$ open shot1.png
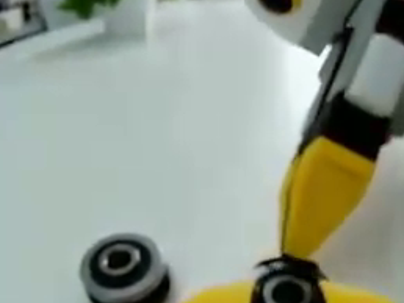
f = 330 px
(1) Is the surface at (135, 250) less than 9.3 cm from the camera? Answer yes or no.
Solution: No
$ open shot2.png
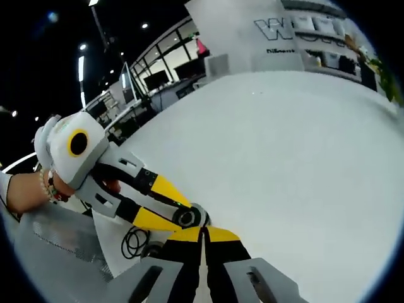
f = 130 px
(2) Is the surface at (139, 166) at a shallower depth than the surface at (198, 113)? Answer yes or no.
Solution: Yes
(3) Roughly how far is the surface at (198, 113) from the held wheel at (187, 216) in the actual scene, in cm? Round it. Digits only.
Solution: 34
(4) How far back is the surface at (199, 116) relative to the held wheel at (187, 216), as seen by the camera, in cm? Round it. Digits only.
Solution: 25
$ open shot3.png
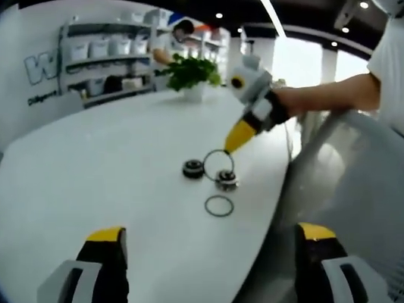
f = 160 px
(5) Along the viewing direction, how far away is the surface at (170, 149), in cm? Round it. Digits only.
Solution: 40
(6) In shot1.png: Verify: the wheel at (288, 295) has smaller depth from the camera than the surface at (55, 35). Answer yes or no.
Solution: Yes
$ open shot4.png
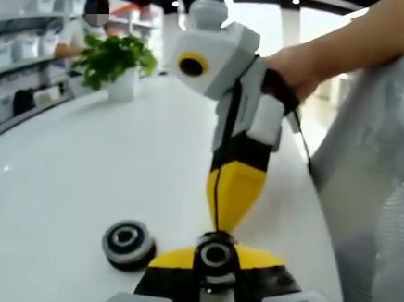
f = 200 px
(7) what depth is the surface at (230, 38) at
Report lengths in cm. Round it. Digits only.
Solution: 14
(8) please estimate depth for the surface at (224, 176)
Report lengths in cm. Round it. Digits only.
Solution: 13
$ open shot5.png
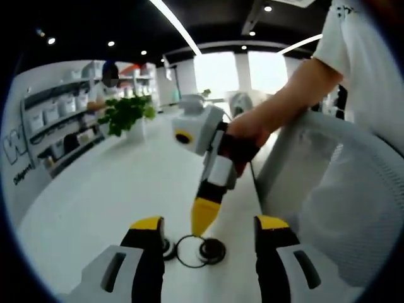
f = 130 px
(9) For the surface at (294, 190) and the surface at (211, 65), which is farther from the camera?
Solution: surface at (211, 65)
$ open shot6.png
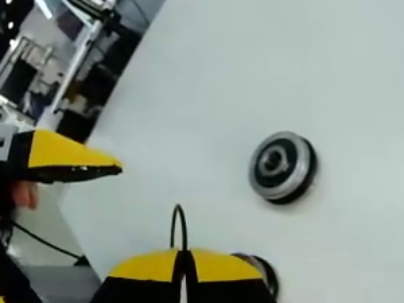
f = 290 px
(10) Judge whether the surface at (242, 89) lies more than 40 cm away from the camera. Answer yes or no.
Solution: No
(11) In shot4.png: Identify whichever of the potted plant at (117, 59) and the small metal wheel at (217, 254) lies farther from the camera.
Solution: potted plant
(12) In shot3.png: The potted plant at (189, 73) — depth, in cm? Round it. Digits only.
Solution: 83
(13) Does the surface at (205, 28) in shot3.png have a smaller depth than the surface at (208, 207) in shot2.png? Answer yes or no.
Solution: No
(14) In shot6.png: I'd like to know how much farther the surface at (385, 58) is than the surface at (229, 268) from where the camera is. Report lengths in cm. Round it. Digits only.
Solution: 6
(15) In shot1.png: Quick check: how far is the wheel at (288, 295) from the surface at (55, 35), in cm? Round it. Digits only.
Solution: 117
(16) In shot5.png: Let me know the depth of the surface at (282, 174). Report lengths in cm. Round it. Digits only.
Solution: 24
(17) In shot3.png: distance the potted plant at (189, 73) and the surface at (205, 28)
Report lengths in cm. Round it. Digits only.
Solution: 363
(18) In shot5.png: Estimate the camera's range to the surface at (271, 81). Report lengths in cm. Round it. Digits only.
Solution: 409
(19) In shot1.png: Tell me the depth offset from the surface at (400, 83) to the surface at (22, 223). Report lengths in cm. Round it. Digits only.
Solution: 9
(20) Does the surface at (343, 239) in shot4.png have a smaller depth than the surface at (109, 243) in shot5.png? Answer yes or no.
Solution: Yes
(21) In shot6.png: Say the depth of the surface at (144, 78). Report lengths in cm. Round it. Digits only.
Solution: 49
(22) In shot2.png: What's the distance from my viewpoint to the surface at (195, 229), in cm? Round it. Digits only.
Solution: 10
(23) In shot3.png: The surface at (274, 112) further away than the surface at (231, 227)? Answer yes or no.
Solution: Yes
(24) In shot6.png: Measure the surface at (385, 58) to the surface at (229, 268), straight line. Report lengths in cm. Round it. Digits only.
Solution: 15
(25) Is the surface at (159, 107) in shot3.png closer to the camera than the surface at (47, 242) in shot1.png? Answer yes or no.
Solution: No
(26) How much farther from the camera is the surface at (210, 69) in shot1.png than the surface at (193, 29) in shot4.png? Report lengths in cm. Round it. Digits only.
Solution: 32
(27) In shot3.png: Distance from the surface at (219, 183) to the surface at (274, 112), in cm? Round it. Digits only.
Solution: 16
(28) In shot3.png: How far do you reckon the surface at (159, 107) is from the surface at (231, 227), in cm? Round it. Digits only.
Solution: 76
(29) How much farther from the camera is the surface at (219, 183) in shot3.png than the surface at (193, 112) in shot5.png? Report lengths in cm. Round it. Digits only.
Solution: 8
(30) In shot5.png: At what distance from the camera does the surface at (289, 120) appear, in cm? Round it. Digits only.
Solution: 22
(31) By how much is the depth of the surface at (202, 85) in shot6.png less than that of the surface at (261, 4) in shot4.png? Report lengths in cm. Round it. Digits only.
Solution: 349
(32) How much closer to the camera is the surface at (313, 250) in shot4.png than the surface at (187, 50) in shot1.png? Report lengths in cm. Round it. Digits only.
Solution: 46
